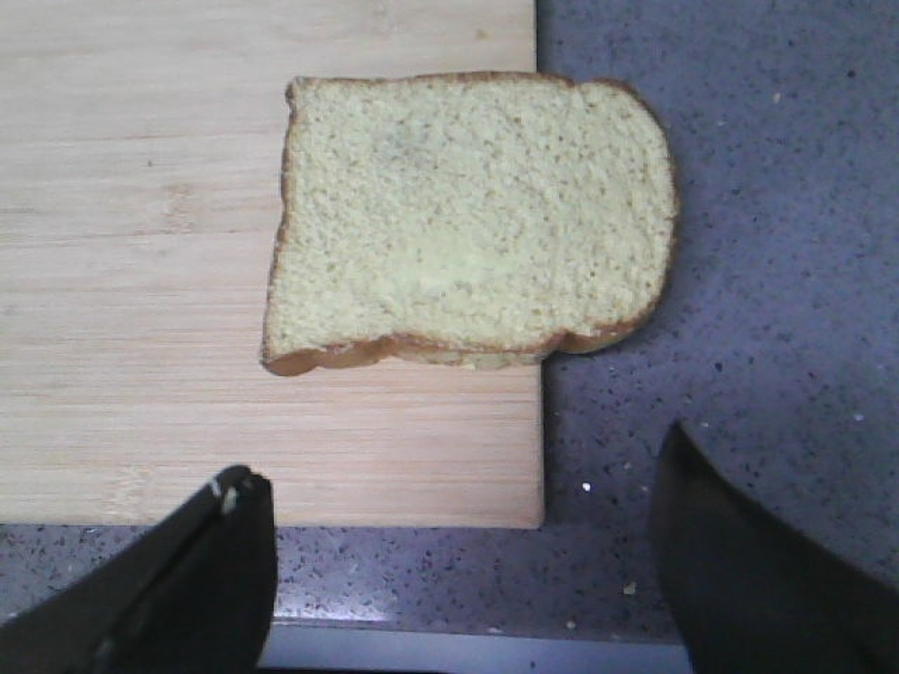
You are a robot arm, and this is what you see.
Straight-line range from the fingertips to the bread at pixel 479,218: fourteen centimetres.
